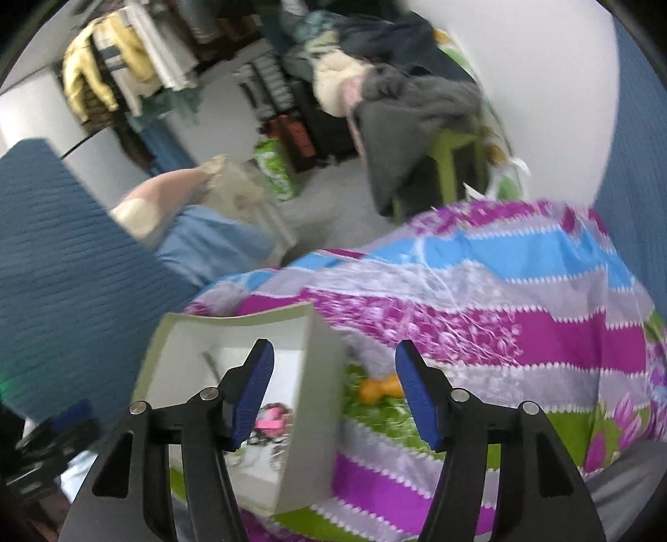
1. Depth of the spot at (156, 362) from the viewer in centimetres? Answer in JSON.
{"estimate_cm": 27.7}
2. Give me the range from the camera to the spot at (428, 363). [centimetres] Answer in JSON.
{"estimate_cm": 24.5}
3. camera to the spot at (343, 254) distance pls
[centimetres] Answer in JSON.
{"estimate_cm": 46.2}
